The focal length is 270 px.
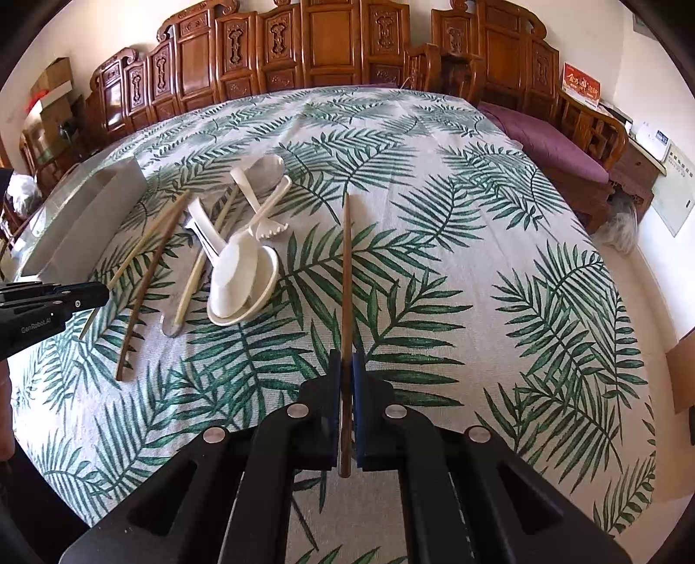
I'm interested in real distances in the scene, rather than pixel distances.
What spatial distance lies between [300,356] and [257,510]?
10.4 cm

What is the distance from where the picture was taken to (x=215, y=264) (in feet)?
0.514

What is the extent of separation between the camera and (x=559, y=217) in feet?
0.711

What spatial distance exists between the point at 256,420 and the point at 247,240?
0.106 metres

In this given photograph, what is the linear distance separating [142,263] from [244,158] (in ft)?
0.572

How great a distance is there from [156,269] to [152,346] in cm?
7.4

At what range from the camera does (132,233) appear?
21.7cm

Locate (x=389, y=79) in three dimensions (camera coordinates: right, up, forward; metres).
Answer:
(0.188, 0.913, 0.943)

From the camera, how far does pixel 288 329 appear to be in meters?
0.150

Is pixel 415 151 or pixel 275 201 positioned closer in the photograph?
pixel 275 201

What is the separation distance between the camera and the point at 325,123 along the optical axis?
1.141 feet

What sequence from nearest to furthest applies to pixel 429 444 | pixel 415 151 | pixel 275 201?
pixel 429 444 < pixel 275 201 < pixel 415 151

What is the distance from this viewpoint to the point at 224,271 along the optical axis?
0.488ft

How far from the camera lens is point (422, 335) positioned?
145 millimetres

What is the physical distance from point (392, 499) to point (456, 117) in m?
0.524

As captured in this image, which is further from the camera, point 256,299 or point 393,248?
point 393,248

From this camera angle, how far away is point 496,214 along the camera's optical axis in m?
0.213

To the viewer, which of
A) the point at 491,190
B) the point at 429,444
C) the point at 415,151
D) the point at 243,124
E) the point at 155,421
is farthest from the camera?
the point at 243,124

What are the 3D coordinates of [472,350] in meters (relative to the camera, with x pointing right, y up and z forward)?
(0.071, -0.039, 0.137)

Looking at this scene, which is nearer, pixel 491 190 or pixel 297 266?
pixel 297 266

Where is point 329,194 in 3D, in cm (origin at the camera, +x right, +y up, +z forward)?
(-1.6, 7.7, 22.8)

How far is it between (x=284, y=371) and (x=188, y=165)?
31.6cm

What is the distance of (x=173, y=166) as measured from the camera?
0.305 meters
